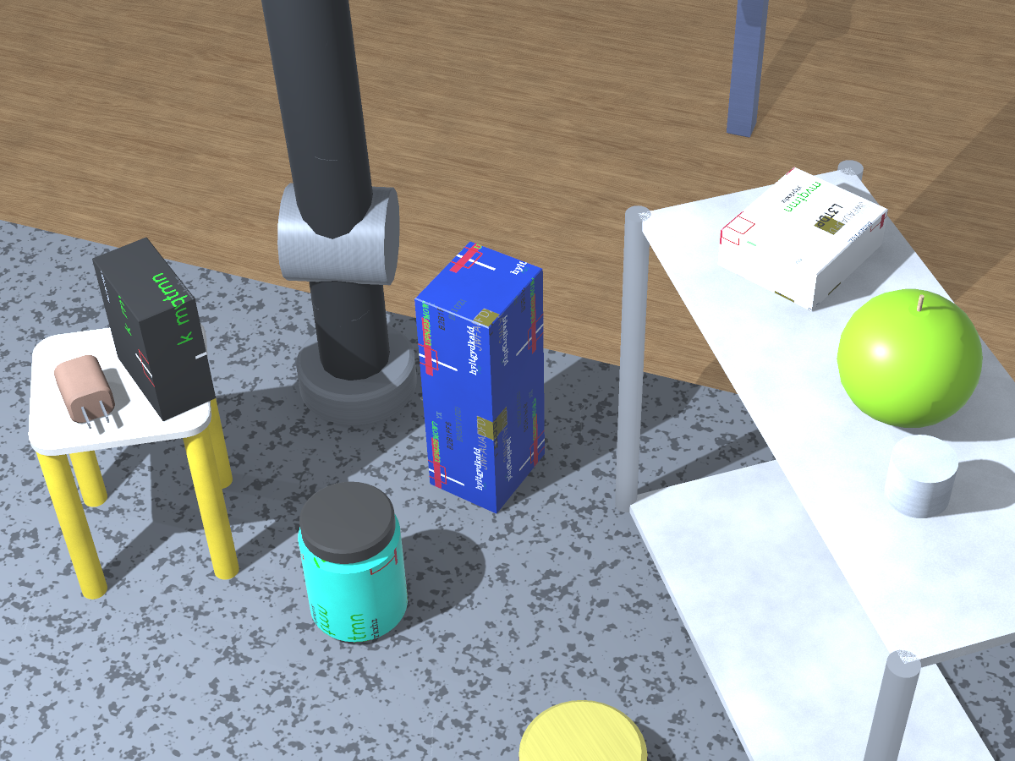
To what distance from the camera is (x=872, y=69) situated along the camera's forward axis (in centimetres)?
285.9

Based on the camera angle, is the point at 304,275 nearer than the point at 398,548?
No

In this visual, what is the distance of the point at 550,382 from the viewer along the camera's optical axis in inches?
54.34

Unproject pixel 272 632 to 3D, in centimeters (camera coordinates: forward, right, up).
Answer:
(120.1, -17.2, -18.4)

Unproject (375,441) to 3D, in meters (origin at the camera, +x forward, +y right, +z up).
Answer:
(1.336, -0.107, -0.050)

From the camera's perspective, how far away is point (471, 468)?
4.123ft

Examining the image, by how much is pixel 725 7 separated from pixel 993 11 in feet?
1.591

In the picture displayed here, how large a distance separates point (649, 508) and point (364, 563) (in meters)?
0.249

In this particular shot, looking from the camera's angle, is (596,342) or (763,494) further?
(596,342)

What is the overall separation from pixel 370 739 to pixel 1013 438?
484mm

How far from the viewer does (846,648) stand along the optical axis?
116.9 centimetres

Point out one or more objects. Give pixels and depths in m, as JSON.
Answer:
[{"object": "box", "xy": [482, 375], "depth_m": 1.176}, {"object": "jar", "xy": [353, 561], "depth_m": 1.127}]

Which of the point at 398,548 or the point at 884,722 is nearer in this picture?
the point at 884,722

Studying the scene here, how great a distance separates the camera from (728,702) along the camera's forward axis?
3.737ft

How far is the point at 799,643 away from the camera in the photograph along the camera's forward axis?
117.3 centimetres

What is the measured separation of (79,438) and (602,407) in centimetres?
44.3

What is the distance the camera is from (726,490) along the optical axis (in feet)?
4.194

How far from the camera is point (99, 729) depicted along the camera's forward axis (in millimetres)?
1145
